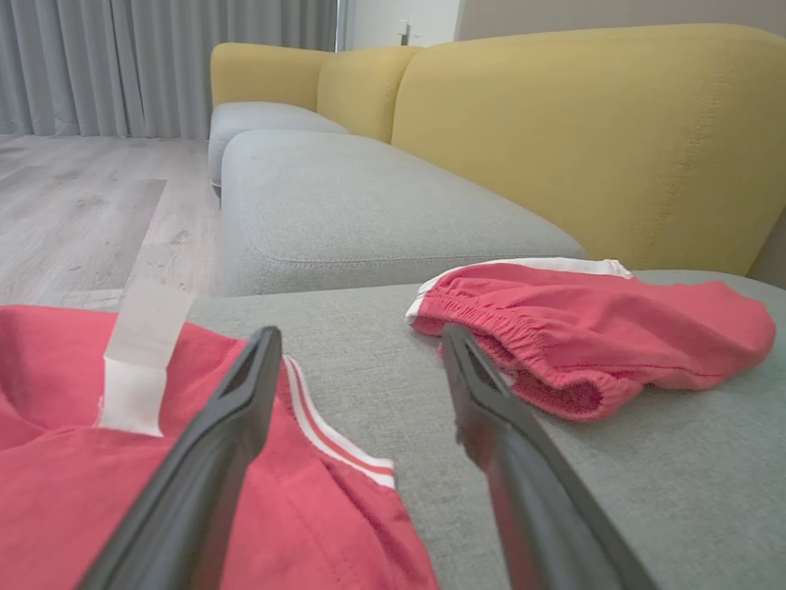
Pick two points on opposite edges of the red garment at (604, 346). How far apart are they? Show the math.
True span ≈ 22.3 cm
Endpoints: (416, 330), (762, 361)
Span in pixels = √((762 - 416)² + (361 - 330)²) = 347 px
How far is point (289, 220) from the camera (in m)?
0.57
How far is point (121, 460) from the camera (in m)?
0.14
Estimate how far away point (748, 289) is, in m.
0.48
